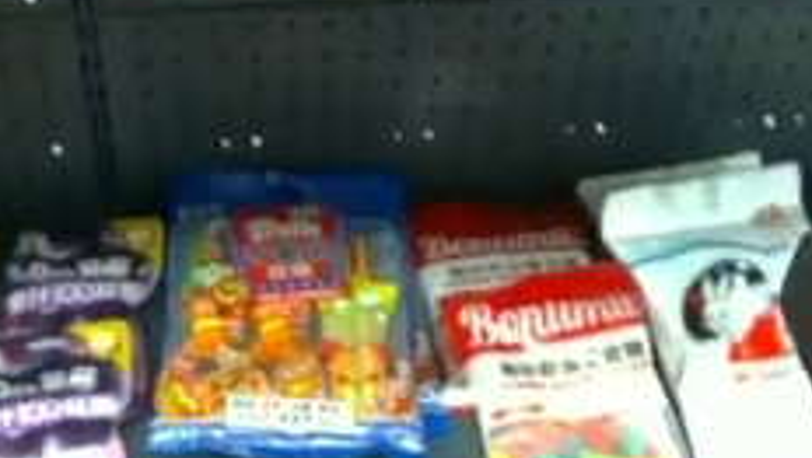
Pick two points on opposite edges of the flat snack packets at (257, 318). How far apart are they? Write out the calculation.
Physical span: about 15.5 cm
Endpoints: (162, 318), (414, 318)
Span in the image = 414 - 162 = 252 px
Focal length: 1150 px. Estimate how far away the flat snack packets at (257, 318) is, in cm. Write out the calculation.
Depth = focal length * physical span / span in the image = 1150 * 15.5 / 252 = 70.7 cm
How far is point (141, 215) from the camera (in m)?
0.832
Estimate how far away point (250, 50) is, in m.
0.741
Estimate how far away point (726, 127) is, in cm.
80.3
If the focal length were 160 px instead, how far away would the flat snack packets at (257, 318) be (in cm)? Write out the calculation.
Depth = focal length * physical span / span in the image = 160 * 15.5 / 252 = 9.8 cm
